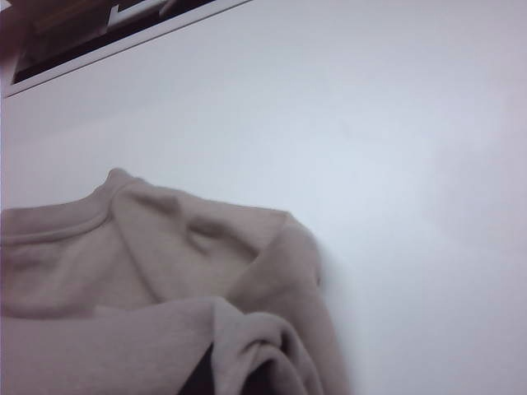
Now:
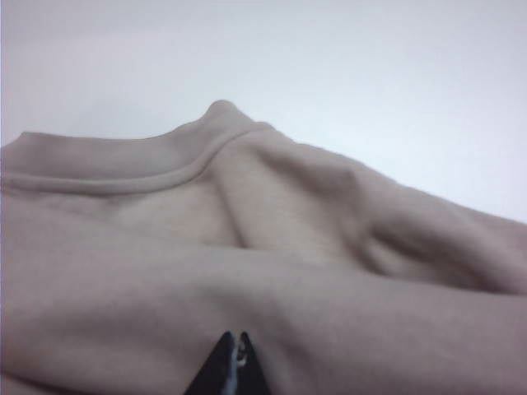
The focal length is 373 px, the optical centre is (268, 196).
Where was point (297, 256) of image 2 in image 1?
[156, 255]
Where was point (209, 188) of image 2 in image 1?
[113, 228]
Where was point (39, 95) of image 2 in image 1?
[13, 190]
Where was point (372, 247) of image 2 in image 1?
[193, 241]
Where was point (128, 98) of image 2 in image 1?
[67, 181]
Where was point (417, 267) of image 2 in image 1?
[215, 246]
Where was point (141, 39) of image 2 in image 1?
[71, 141]
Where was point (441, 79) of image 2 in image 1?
[228, 140]
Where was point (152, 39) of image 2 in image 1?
[78, 140]
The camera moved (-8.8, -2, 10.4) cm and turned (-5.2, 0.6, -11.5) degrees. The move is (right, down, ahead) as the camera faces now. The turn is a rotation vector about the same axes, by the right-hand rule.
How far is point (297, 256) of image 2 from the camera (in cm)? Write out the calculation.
Match in image 1: (156, 255)
Lens distortion: small
Without the rotation = (156, 255) rotated by (5.2, -0.6, 11.5) degrees = (146, 197)
Disparity in x = 146 − 297 = -151 px
Pixels from centre = 146 − 268 = -122 px
Depth = (focal length × move right − pixels from centre × move ahead) / disparity = (373 × (-8.8) − (-122) × 10.4) / (-151) = (-3282.4 − (-1268.8)) / (-151) = -2013.6 / (-151) = 13.3 cm
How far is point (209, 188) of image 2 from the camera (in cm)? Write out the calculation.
Match in image 1: (113, 228)
Lens distortion: small
Without the rotation = (113, 228) rotated by (5.2, -0.6, 11.5) degrees = (109, 162)
Disparity in x = 109 − 209 = -100 px
Pixels from centre = 109 − 268 = -159 px
Depth = (focal length × move right − pixels from centre × move ahead) / disparity = (373 × (-8.8) − (-159) × 10.4) / (-100) = (-3282.4 − (-1653.6)) / (-100) = -1628.8 / (-100) = 16.3 cm
